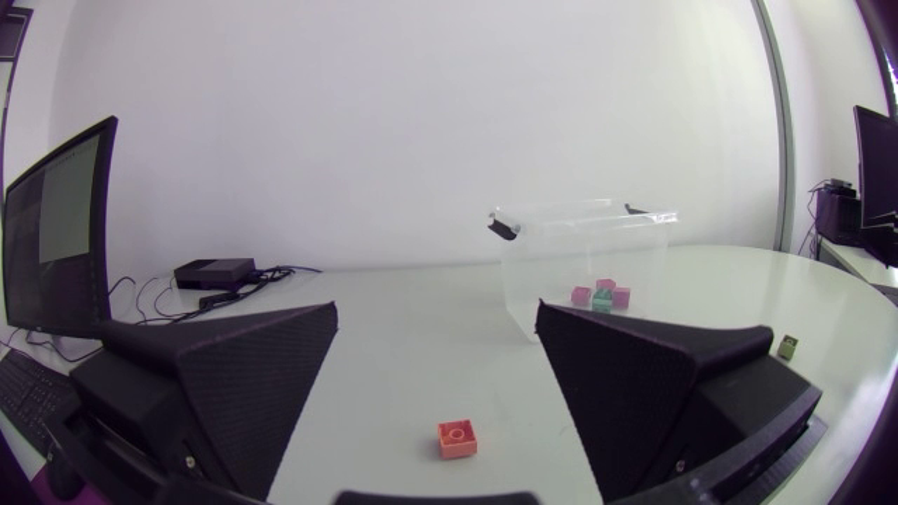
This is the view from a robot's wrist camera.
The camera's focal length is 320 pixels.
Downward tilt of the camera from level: 16°
